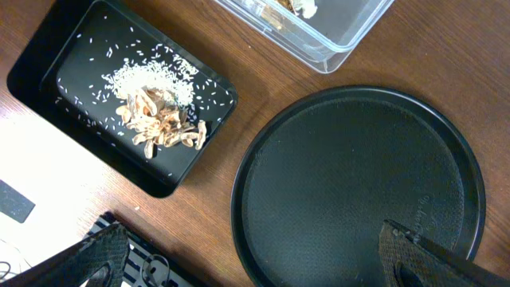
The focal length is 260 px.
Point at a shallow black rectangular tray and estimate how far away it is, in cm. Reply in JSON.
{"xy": [88, 26], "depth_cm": 37.3}
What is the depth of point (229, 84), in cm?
36.8
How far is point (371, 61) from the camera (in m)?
0.376
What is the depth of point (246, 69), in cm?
37.8
